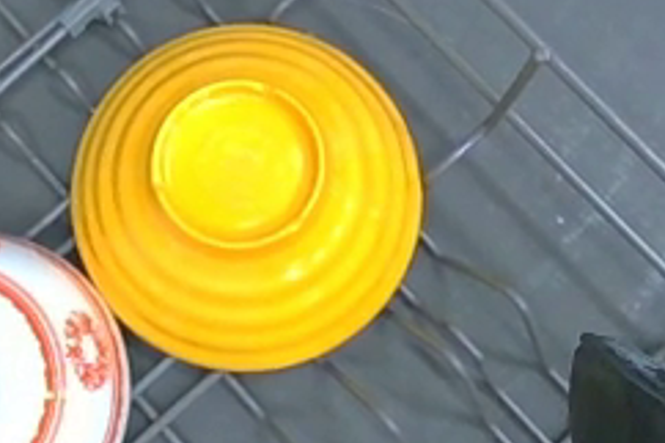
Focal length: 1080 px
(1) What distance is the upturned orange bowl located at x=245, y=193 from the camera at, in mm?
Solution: The upturned orange bowl located at x=245, y=193 appears at a camera distance of 344 mm.
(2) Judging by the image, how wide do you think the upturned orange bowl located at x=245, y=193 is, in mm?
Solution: The real width of the upturned orange bowl located at x=245, y=193 is roughly 121 mm.
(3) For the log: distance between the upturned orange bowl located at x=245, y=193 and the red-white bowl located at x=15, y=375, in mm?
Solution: As the crow flies, the upturned orange bowl located at x=245, y=193 to the red-white bowl located at x=15, y=375 is 92 mm.
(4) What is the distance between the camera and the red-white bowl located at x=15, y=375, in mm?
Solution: The camera sees the red-white bowl located at x=15, y=375 at a depth of 334 mm.
